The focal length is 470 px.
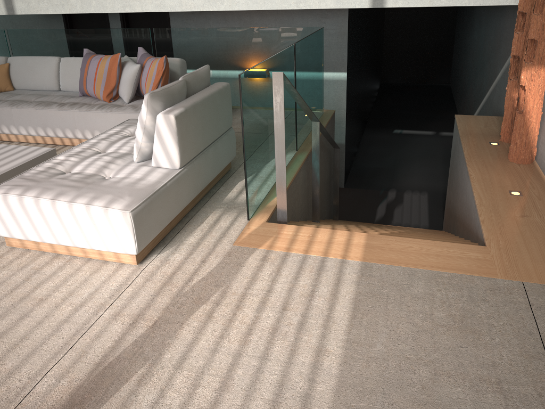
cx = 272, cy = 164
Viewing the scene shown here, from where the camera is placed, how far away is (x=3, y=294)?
2.49 m

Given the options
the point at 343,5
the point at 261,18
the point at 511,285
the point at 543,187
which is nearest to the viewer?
the point at 511,285

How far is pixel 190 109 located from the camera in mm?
3098

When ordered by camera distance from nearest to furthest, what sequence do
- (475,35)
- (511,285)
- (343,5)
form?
1. (511,285)
2. (343,5)
3. (475,35)

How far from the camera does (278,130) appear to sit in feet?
9.73

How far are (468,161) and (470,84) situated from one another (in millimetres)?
5413

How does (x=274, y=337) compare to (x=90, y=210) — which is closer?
(x=274, y=337)

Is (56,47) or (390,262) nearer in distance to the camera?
(390,262)

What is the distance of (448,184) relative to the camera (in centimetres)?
553

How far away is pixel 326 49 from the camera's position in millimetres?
6473

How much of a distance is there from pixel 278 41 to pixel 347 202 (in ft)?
8.30

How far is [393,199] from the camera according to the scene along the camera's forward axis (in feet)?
22.0

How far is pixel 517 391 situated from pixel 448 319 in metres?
0.43

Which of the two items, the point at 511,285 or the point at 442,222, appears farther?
the point at 442,222

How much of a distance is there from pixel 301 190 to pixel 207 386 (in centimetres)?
243

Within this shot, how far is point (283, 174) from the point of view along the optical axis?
307cm

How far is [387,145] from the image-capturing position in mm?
8850

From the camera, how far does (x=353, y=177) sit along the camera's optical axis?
753cm

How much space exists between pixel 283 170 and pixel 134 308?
1242 mm

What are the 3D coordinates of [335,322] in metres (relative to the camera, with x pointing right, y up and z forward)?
(0.29, -0.73, 2.20)

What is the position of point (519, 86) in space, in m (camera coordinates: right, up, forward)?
(2.18, 0.69, 4.15)

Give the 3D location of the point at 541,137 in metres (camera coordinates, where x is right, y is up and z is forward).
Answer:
(2.19, 0.22, 3.83)

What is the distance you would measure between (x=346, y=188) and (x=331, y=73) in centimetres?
176
